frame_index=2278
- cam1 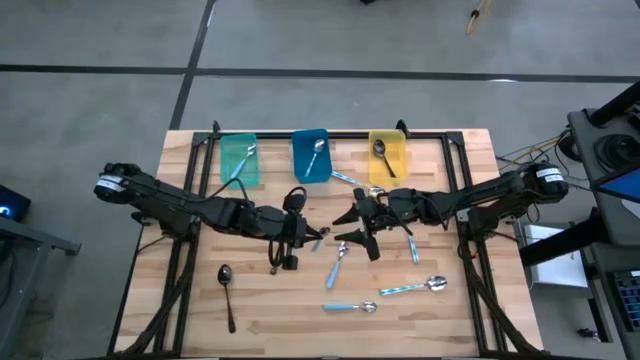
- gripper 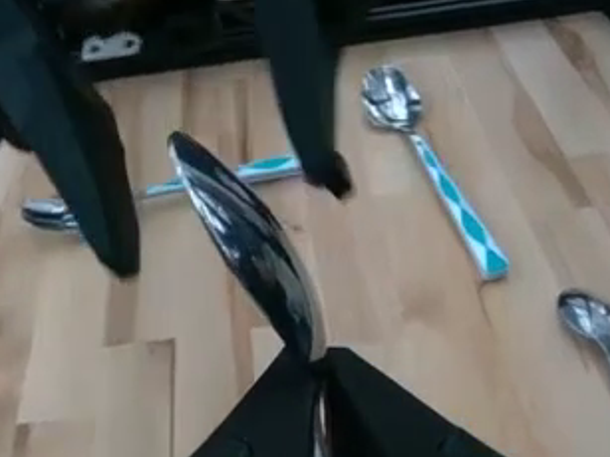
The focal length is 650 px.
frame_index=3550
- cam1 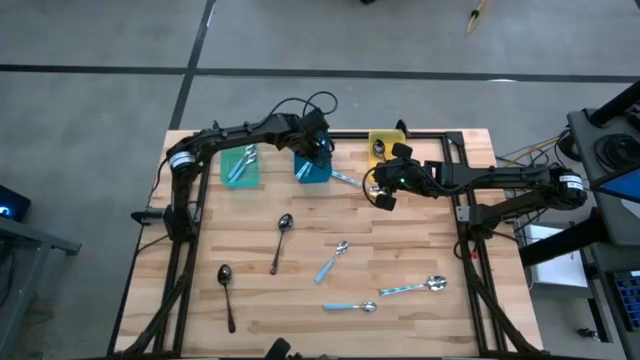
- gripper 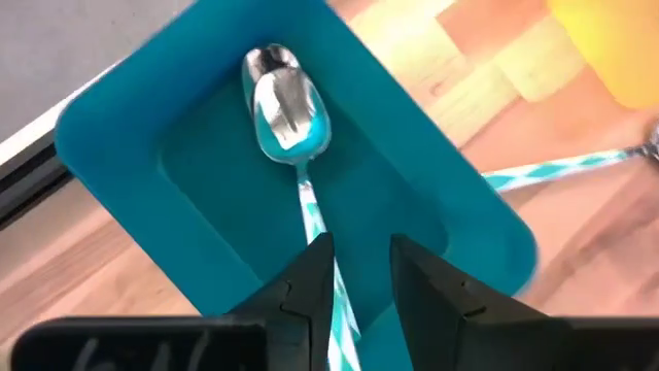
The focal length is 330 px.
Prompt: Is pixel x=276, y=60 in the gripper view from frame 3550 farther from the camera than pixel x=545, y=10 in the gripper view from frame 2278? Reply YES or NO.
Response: NO

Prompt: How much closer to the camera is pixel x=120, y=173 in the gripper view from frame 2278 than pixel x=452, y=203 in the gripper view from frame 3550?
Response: 3.3cm

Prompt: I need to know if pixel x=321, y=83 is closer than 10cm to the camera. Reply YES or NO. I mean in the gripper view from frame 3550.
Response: NO

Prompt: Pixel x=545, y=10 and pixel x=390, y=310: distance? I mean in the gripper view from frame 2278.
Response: 33.9cm

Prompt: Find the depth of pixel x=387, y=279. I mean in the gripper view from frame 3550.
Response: 20.3cm

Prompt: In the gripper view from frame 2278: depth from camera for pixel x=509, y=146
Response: 45.9cm

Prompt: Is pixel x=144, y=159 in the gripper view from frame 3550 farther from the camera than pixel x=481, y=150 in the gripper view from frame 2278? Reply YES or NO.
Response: NO

